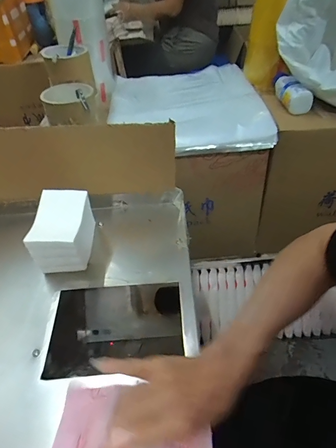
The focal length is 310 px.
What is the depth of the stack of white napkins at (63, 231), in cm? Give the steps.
Edges: (59, 189), (59, 272)
Actual size: about 12.5 cm
Size in pixels = 272 - 189 = 83 px
Distance = focal length * actual size / size in pixels = 310 * 12.5 / 83 = 46.7 cm
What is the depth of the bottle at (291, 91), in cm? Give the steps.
Edges: (274, 78), (310, 109)
Actual size: about 10.2 cm
Size in pixels = sqrt((310 - 274)^2 + (109 - 78)^2) = 48 px
Distance = focal length * actual size / size in pixels = 310 * 10.2 / 48 = 65.9 cm
